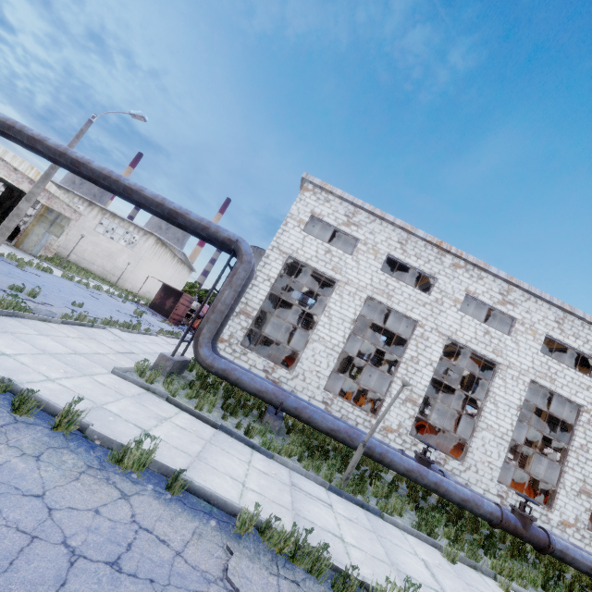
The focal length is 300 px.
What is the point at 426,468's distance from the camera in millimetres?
9641

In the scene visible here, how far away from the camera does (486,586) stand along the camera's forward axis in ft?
21.1

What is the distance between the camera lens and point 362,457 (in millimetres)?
11938

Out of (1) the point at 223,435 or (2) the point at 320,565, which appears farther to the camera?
(1) the point at 223,435

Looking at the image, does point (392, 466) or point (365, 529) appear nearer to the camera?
point (365, 529)

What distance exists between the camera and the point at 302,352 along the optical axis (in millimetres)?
14406

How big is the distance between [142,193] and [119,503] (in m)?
10.0

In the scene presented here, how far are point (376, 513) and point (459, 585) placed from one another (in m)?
1.91

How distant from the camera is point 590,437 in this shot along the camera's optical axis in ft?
46.9

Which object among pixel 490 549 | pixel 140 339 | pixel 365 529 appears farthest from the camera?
pixel 140 339

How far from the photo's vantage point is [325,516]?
5754mm

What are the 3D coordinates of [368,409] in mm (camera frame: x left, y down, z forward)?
(-5807, 9062, 23672)

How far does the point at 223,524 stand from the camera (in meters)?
4.00

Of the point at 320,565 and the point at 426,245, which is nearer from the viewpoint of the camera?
the point at 320,565

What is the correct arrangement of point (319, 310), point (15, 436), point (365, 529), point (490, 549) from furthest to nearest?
point (319, 310) → point (490, 549) → point (365, 529) → point (15, 436)

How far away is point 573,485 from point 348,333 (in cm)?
1253

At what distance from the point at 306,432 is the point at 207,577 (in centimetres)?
882

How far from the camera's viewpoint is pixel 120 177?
35.1ft

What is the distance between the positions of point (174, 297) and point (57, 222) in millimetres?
11260

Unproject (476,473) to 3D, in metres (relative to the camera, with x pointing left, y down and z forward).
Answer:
(-8.36, 8.19, 13.69)

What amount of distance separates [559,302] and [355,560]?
55.2ft

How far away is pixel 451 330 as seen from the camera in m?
14.9

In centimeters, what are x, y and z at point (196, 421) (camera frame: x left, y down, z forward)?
(240, 303, 714)
